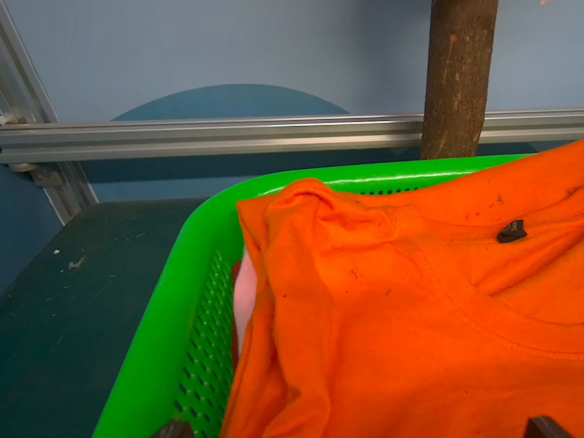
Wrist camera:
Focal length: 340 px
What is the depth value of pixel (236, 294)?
Its depth is about 192 millimetres.
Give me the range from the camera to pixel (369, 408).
It's roughly 136 millimetres from the lens.
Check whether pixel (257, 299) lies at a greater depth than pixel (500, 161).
No
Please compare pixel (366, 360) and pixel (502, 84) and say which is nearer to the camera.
I'd say pixel (366, 360).
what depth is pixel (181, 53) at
I'd estimate 402 millimetres.
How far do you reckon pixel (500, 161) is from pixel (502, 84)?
I get 200 millimetres.
